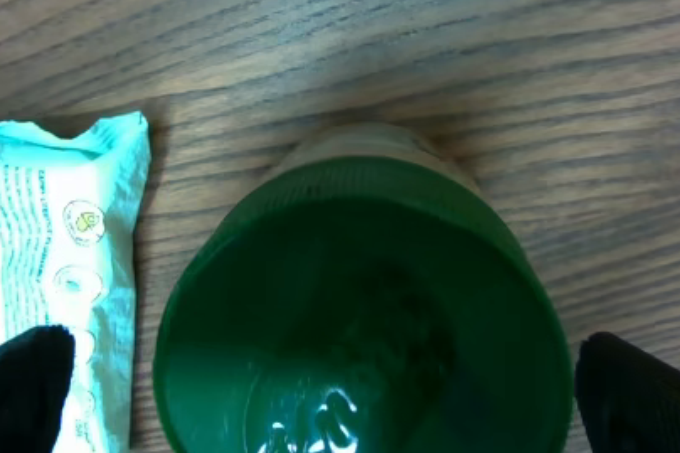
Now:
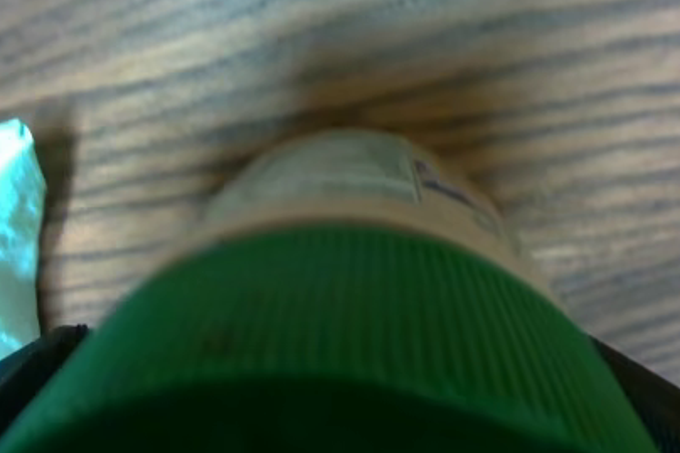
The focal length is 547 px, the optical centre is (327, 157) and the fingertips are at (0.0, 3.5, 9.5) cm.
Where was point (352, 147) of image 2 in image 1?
[373, 129]
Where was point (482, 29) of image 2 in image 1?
[463, 54]
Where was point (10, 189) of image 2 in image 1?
[132, 158]
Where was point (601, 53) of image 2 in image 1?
[548, 71]
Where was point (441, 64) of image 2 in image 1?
[435, 78]
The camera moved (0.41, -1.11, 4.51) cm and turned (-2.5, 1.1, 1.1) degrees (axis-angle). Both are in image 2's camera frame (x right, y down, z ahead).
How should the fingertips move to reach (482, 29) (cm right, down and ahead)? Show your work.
Same point in image 1: (463, 54)
Lens distortion: small
Without the rotation = (463, 54) rotated by (2.5, -1.1, -1.1) degrees = (451, 27)
Shift in x = 451 − 482 = -31 px
Pixels from centre = 451 − 327 = 124 px
Depth = (focal length × move right − pixels from centre × move ahead) / shift = (547 × 0.41 − 124 × 4.51) / (-31) = (224.27 − 559.24) / (-31) = -334.97 / (-31) = 10.8 cm
Right of the camera = (x − centre x) × depth / focal length = (482 − 327) × 10.8 / 547 = 3.1 cm
Down from the camera = (y − centre y) × depth / focal length = (29 − 157) × 10.8 / 547 = -2.5 cm
From the fingertips = (right, down, depth) − fingertips = (3.1, -2.5, 10.8) − (0.0, 3.5, 9.5) = (3.1, -6.0, 1.3) cm
Between the fingers? no
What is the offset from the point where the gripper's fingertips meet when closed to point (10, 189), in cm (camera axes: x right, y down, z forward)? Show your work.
Same point in image 1: (132, 158)
Lens distortion: small
Without the rotation = (132, 158) rotated by (2.5, -1.1, -1.1) degrees = (120, 138)
Shift in x = 120 − 10 = 110 px
Pixels from centre = 120 − 327 = -207 px
Depth = (focal length × move right − pixels from centre × move ahead) / shift = (547 × 0.41 − (-207) × 4.51) / 110 = (224.27 − (-933.57)) / 110 = 1157.84 / 110 = 10.5 cm
Right of the camera = (x − centre x) × depth / focal length = (10 − 327) × 10.5 / 547 = -6.1 cm
Down from the camera = (y − centre y) × depth / focal length = (189 − 157) × 10.5 / 547 = 0.6 cm
From the fingertips = (right, down, depth) − fingertips = (-6.1, 0.6, 10.5) − (0.0, 3.5, 9.5) = (-6.1, -2.9, 1.0) cm
Between the fingers? no
